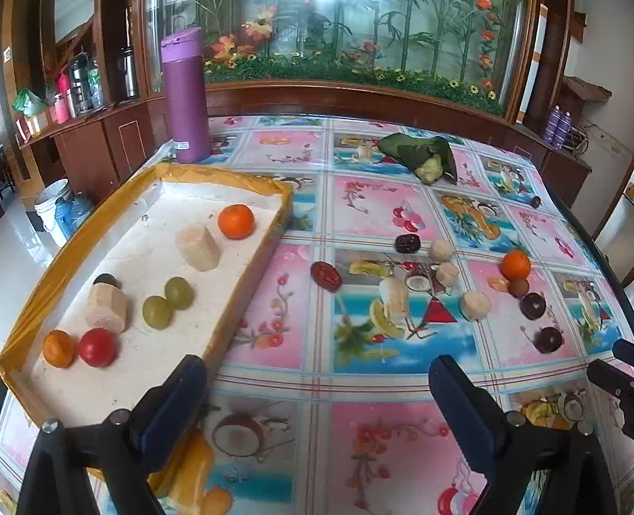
The purple flask seen at 185,93 from the spot at 494,124, distance (centimeters)? Return JSON. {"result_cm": 135.7}
Pick the farther one: the purple flask seen at 185,93 or the spot at 237,295. Return JSON. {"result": "purple flask seen at 185,93"}
Could you check which is nearer to the camera, the spot at 227,202 or the spot at 494,124? Return JSON. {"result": "spot at 227,202"}
Which one's further back, the spot at 439,227 or the spot at 192,284? Return JSON. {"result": "spot at 439,227"}
Which sits in front relative to the camera, the spot at 111,329 or the spot at 234,494? Return JSON. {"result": "spot at 234,494"}
